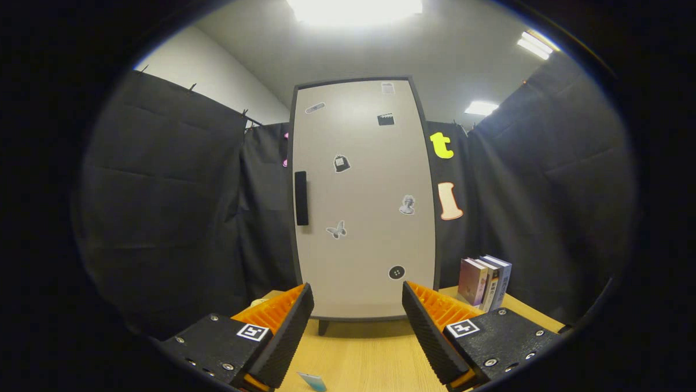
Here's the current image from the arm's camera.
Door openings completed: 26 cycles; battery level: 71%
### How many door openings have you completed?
26 cycles

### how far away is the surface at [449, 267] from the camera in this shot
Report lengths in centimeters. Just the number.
107.3

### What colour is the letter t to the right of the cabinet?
The letter t is bright yellow.

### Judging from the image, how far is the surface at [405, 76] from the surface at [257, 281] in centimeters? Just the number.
152.5

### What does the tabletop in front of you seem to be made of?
The tabletop seems to be made of wood.

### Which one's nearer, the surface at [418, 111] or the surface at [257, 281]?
surface at [418, 111]

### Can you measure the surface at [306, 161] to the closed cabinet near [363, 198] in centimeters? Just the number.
18.2

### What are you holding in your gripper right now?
Nothing, the gripper is empty.

